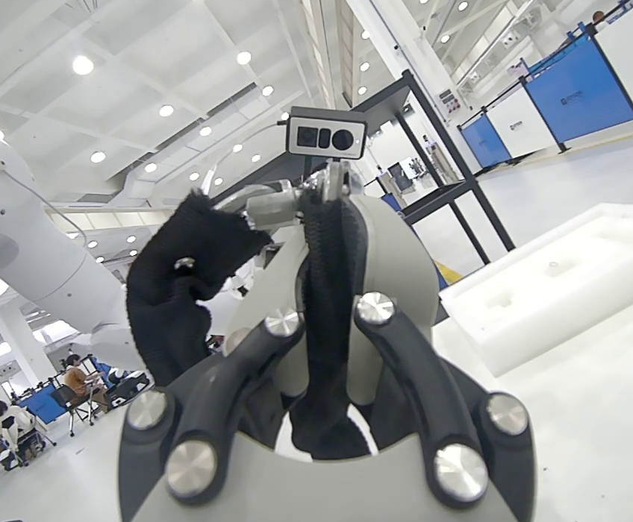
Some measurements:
Tell me which of the surface at (x=156, y=29) and the surface at (x=175, y=165) sits nearer to the lens.
The surface at (x=156, y=29).
Which one is closer to the lens, the surface at (x=153, y=146) or the surface at (x=225, y=51), in this image?
The surface at (x=225, y=51).
What's the distance from my viewpoint to the surface at (x=459, y=316)? Report lengths in centimeters.
~48 centimetres.
Estimate the true distance between the surface at (x=225, y=51) and the surface at (x=459, y=316). Report lengths in centimeters.
~582 centimetres.
Depth of the surface at (x=603, y=81) from the viewer? Report lengths in centimeters.
~295 centimetres.
How far back from the lens is the surface at (x=460, y=476)? Report lengths in centimeters.
~6 centimetres.
How far apart are the surface at (x=603, y=81) and the surface at (x=153, y=146) in real space, point to point? Report lengths in centimeters.
~651 centimetres.
how far the surface at (x=156, y=29) from the surface at (x=175, y=165)
Report lengths in centimeters.
~299 centimetres.
